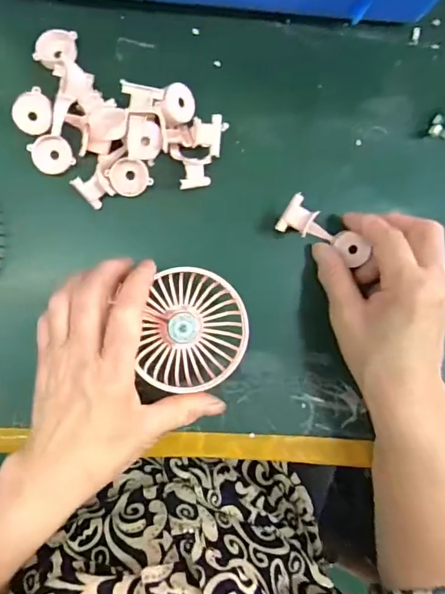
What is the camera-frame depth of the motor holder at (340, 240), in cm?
35.0
